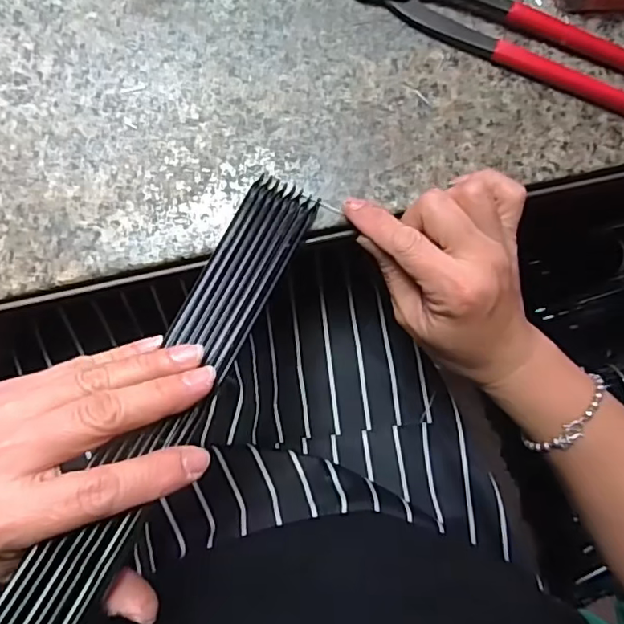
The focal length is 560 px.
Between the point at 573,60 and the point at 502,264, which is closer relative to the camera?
the point at 502,264

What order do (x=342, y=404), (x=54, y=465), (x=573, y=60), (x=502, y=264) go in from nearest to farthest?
(x=54, y=465), (x=502, y=264), (x=573, y=60), (x=342, y=404)

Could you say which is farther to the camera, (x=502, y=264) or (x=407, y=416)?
(x=407, y=416)

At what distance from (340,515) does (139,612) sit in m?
0.18

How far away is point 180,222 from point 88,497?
0.480 feet

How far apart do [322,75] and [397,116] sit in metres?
0.05

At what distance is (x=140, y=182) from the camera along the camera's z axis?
11.71 inches

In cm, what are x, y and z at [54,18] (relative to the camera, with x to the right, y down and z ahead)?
(-14.5, -16.5, 29.7)

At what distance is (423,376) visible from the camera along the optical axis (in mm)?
447

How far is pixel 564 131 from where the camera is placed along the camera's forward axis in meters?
0.32

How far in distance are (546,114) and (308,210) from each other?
15.3 cm

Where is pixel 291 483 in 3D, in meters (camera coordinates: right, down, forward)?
(-0.015, 0.122, 0.418)

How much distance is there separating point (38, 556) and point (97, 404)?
0.06 metres

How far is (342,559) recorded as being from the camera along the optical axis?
1.171 ft

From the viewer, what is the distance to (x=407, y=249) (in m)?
0.28

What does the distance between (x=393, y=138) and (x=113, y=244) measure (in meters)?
0.17

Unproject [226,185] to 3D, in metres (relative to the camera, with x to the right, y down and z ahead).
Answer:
(-0.047, -0.070, 0.301)

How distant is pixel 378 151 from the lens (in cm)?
30.8

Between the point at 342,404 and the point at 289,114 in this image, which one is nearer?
the point at 289,114

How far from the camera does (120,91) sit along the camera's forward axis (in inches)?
11.73

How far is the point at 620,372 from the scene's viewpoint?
95.3cm

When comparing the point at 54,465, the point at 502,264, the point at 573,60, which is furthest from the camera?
the point at 573,60

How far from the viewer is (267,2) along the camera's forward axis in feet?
1.00
